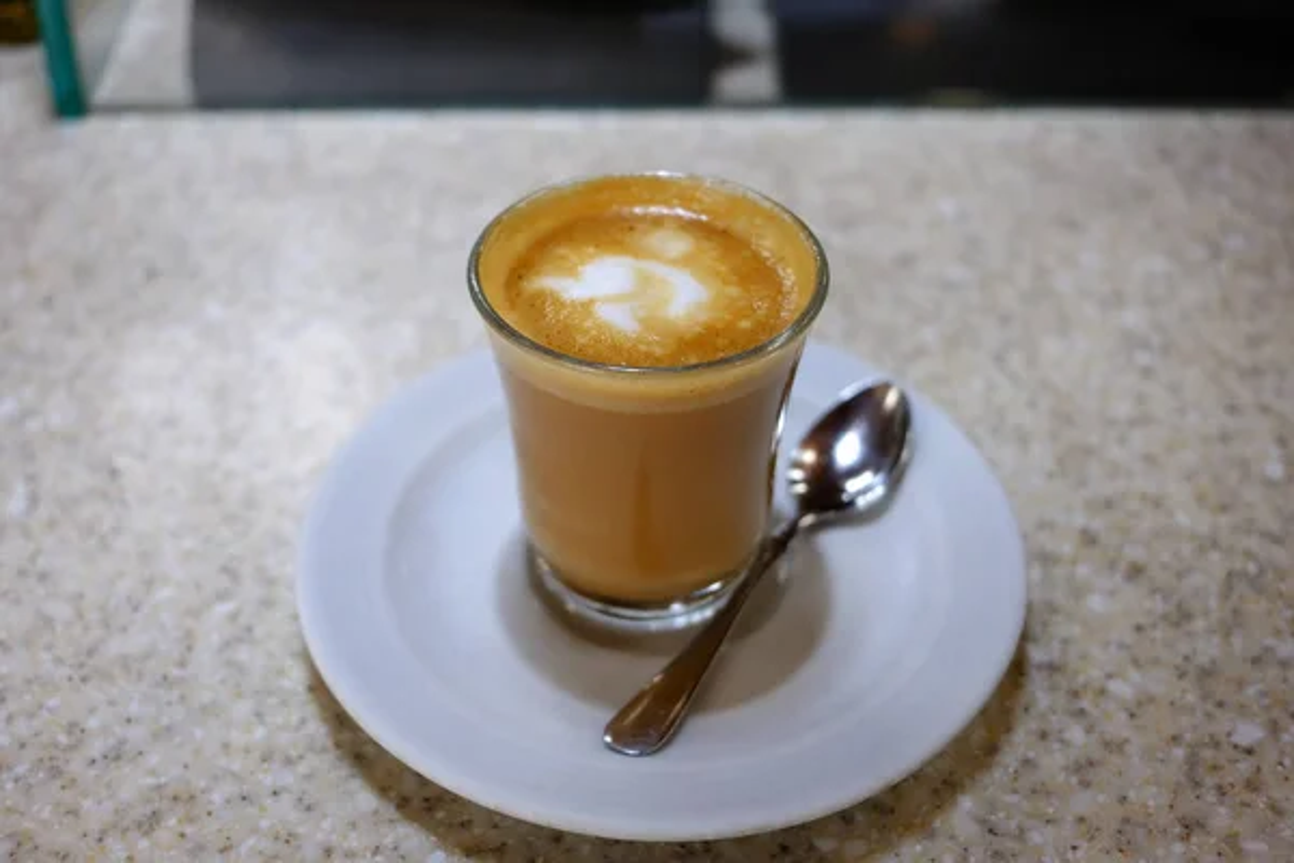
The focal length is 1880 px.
Ignore everything else; how wide is the white saucer near (557, 689) (inches)? Reply in plain English. Answer: The span of the white saucer near (557, 689) from edge to edge is 5.5 inches.
How long is the glass rim near (650, 370) at its longest point (inches)? Reply in plain English. Answer: The longest visible dimension of the glass rim near (650, 370) is 2.7 inches.
what depth is the white saucer near (557, 689) at
Measure in inches. Reply in plain English. Answer: The estimated depth of the white saucer near (557, 689) from the camera is 14.2 inches.
What's the span of the glass cup near (645, 439) along its longest direction (inches)? Reply in plain English. Answer: Tip to tip, the glass cup near (645, 439) measures about 3.6 inches.
